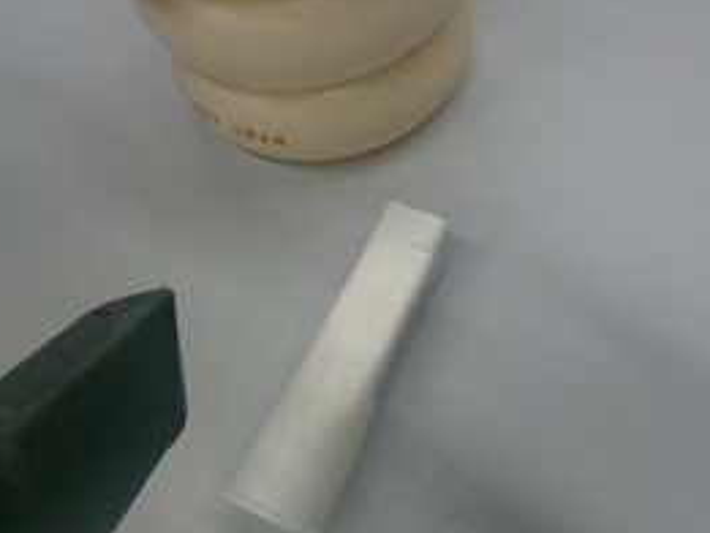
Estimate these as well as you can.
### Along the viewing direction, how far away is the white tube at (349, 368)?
Looks like 0.14 metres.

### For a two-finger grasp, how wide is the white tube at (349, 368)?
Probably around 0.02 metres.

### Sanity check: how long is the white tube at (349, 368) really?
I make the white tube at (349, 368) about 0.09 metres.

